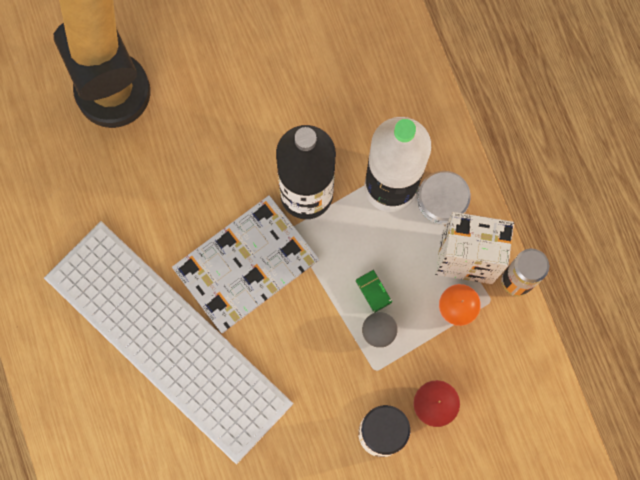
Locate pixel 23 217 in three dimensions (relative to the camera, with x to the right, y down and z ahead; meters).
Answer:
(-0.489, -0.037, 1.899)

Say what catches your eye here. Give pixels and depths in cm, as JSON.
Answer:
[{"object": "box", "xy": [373, 291], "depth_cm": 185.3}]

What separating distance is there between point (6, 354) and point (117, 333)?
0.183 m

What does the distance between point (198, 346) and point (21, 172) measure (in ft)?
1.381

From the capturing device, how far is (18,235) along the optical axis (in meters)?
1.892

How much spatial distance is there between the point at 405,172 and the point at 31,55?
71.2cm

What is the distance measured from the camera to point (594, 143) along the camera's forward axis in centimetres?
267.8

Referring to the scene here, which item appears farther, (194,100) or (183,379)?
(194,100)

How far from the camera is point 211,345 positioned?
1.839 m

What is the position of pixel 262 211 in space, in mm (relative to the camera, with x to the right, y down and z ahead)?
(-95, -47, 1892)

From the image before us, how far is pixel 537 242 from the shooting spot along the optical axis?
2.627 metres

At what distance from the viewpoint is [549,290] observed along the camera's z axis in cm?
260.3

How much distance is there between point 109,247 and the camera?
1.872 metres

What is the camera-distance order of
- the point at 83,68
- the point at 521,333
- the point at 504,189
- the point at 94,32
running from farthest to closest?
the point at 504,189, the point at 521,333, the point at 83,68, the point at 94,32

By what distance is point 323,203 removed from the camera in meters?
1.833

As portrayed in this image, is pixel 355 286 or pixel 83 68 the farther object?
pixel 355 286

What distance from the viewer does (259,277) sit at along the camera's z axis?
1.869 metres

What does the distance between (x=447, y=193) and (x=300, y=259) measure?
263 millimetres
